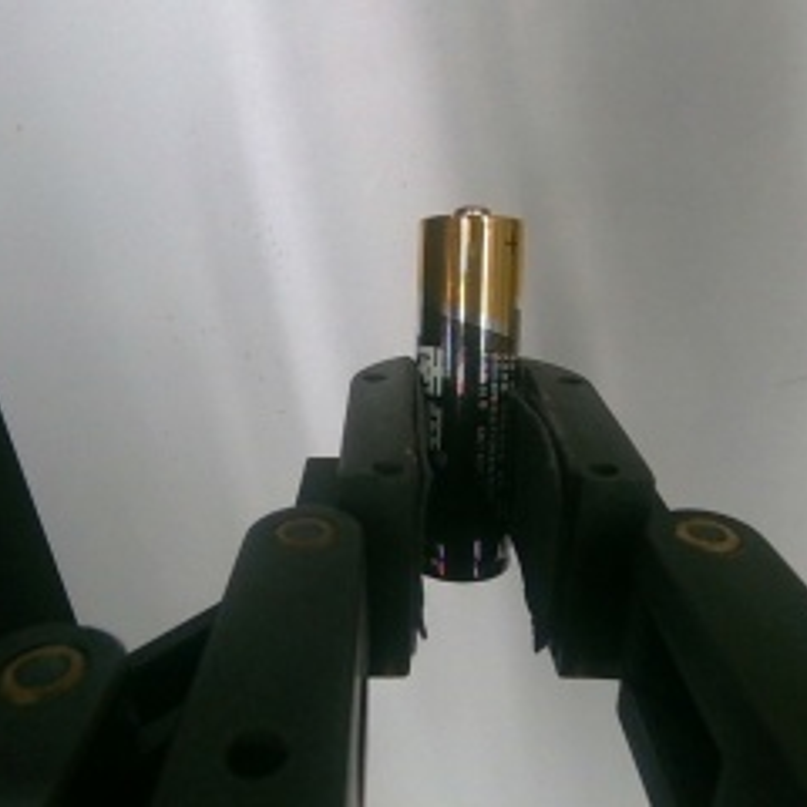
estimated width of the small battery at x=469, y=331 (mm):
11
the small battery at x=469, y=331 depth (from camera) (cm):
9.8
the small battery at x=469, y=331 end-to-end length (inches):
2.1
